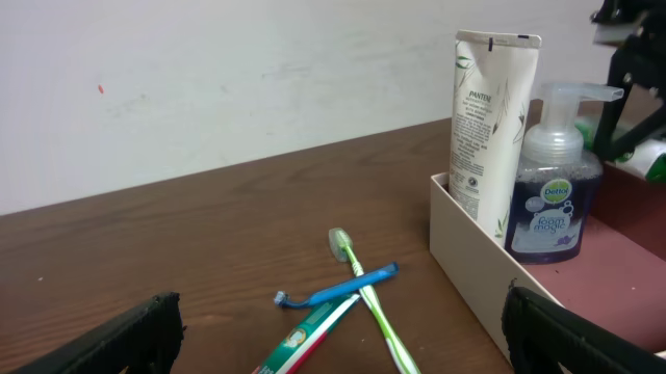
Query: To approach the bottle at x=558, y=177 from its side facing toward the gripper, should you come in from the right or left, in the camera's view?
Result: left
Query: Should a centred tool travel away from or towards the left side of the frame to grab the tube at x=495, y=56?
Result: away from
